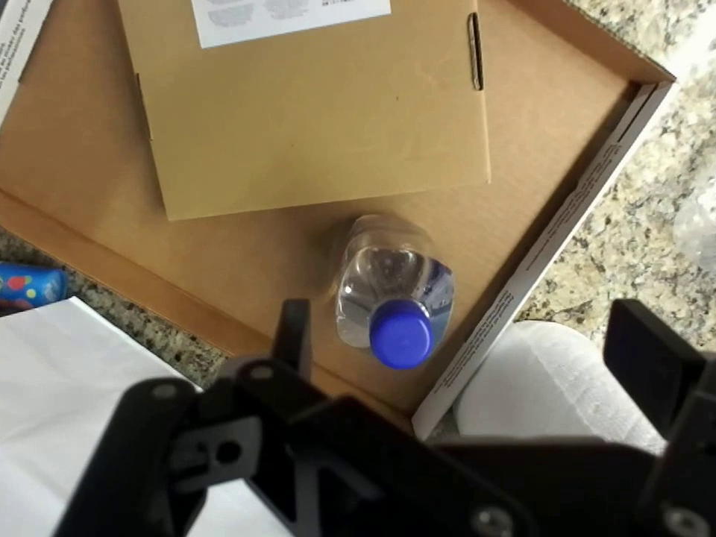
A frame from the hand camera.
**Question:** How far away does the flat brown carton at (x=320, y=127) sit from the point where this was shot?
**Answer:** around 14.2 inches

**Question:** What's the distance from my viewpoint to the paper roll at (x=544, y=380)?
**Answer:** around 13.5 inches

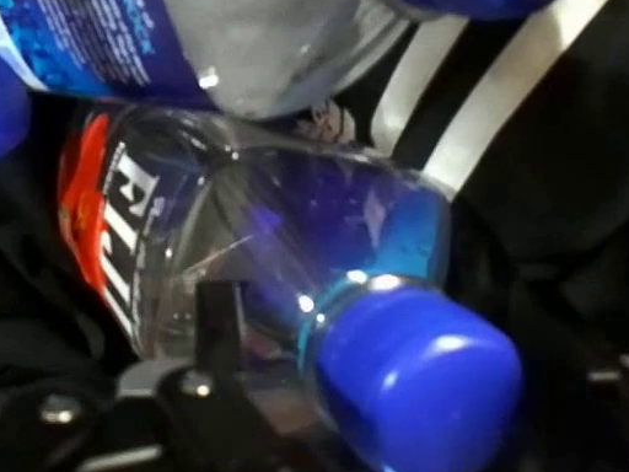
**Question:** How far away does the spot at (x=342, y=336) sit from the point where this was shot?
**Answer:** around 6.2 inches

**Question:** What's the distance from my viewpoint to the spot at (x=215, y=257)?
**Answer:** around 7.2 inches

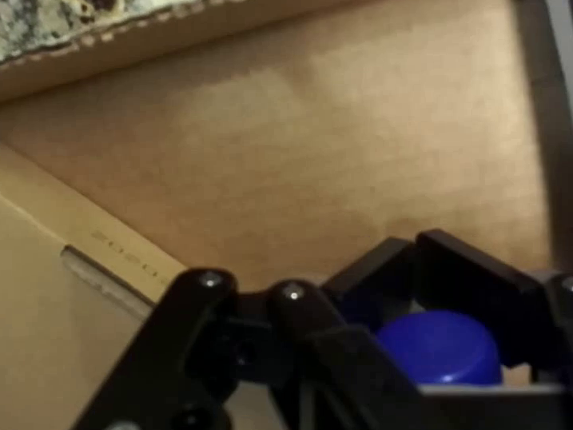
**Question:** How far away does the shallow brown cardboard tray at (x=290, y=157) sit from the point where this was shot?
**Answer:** around 7.1 inches

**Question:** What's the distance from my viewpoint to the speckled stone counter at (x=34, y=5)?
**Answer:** around 7.3 inches

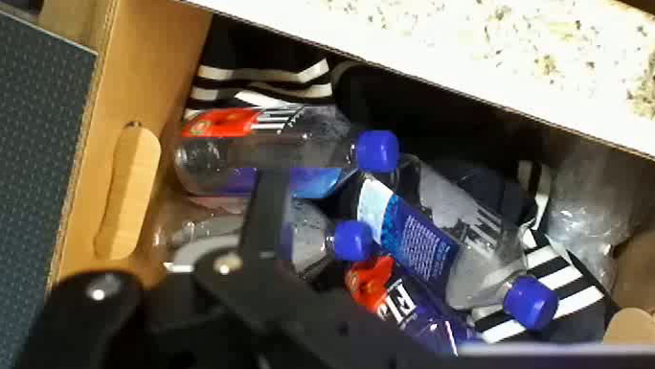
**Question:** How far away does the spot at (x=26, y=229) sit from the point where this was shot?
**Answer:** around 76.8 inches

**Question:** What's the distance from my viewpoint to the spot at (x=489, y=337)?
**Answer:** around 20.9 inches

